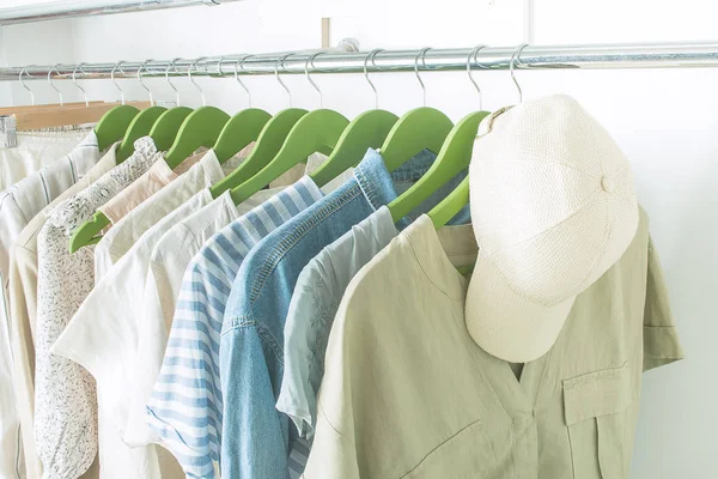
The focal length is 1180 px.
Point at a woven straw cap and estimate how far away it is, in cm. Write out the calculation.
Location: (542, 222)
Edge pixels: (511, 361), (569, 97)
Span in pixels = sqrt((569 - 511)**2 + (361 - 97)**2) = 270 px
True span ~ 27.8 cm
Depth = focal length * true span / span in pixels = 1180 * 27.8 / 270 = 121.5 cm
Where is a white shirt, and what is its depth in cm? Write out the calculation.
Location: (168, 296)
Edge pixels: (127, 440), (225, 193)
Span in pixels = sqrt((225 - 127)**2 + (440 - 193)**2) = 266 px
True span ~ 31.3 cm
Depth = focal length * true span / span in pixels = 1180 * 31.3 / 266 = 138.8 cm
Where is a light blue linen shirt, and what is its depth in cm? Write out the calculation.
Location: (322, 314)
Edge pixels: (284, 412), (382, 206)
Span in pixels = sqrt((382 - 284)**2 + (412 - 206)**2) = 228 px
True span ~ 23.8 cm
Depth = focal length * true span / span in pixels = 1180 * 23.8 / 228 = 123.2 cm
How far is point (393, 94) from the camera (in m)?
1.882
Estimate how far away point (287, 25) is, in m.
2.038
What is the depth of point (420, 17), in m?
1.821
